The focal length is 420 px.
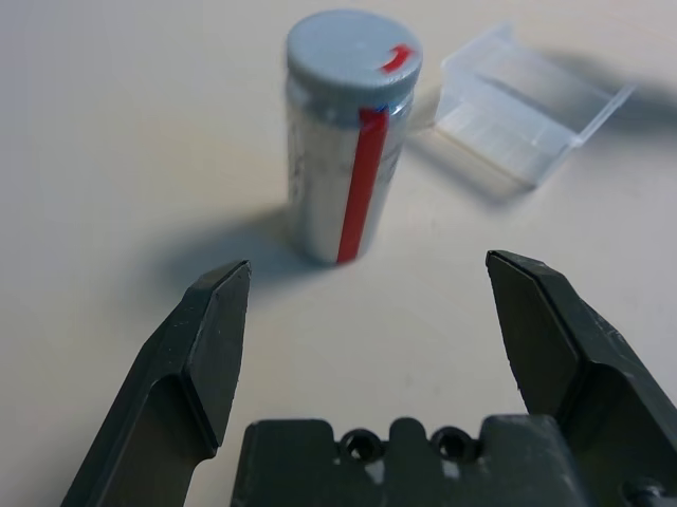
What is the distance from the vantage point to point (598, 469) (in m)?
0.073

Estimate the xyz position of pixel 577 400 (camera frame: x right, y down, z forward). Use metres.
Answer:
(0.045, 0.027, 0.077)

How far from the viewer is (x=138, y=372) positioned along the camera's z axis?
0.079 metres

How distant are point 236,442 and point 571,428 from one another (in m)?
0.146

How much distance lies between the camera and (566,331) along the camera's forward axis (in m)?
0.080

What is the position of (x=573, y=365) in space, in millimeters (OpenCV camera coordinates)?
(43, 20, 75)

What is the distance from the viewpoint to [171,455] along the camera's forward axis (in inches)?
3.17

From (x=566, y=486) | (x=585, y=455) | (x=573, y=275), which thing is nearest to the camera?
(x=566, y=486)

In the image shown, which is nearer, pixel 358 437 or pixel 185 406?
pixel 358 437

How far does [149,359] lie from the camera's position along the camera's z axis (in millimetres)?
81

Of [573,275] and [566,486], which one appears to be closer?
[566,486]

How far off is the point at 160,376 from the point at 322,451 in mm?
37

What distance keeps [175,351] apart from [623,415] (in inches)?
3.21

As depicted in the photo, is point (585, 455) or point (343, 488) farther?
point (585, 455)

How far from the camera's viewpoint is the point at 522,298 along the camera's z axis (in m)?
0.098

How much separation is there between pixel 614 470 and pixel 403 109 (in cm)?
13.0

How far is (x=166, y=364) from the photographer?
0.262ft

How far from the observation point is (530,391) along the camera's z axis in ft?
0.304

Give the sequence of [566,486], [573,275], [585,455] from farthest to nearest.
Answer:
[573,275], [585,455], [566,486]

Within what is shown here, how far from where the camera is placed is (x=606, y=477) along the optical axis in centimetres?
7.1

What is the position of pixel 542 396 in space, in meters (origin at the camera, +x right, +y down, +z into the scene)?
(0.043, 0.030, 0.088)

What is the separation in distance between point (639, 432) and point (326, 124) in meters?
0.129

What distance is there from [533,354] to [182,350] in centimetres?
7.5
